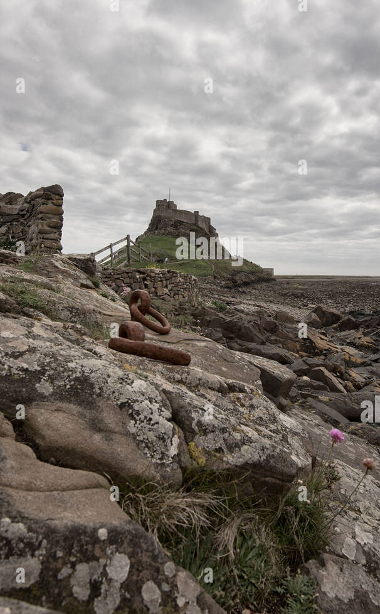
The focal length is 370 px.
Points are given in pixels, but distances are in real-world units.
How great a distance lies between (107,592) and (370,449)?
5.50 metres

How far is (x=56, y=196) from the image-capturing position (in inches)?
529

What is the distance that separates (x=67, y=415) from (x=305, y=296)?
5697cm

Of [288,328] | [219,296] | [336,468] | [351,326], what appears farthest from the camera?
[219,296]

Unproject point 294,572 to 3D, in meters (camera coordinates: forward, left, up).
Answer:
(2.83, -0.76, -1.91)

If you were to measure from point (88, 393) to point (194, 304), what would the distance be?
17335mm

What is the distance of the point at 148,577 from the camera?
2205 mm

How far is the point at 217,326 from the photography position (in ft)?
48.8

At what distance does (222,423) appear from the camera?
11.5 feet

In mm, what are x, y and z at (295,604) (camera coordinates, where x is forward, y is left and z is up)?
(2539, -690, -1913)

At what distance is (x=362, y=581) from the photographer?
287cm

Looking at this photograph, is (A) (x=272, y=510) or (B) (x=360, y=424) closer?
(A) (x=272, y=510)

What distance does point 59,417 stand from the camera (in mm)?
2888

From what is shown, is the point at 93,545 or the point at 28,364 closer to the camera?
the point at 93,545

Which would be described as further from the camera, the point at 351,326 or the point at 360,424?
the point at 351,326

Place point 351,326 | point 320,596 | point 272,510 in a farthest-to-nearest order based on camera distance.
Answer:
1. point 351,326
2. point 272,510
3. point 320,596

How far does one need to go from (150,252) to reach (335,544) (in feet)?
148

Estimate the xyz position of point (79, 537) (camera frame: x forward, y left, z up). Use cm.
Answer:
(219, 60, -125)

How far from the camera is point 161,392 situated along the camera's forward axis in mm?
3577

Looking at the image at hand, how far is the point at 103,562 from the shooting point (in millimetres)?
2157

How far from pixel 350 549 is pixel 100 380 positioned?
8.06ft

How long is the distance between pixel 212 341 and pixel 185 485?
3.83 metres

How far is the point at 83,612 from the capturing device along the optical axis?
1.99 metres
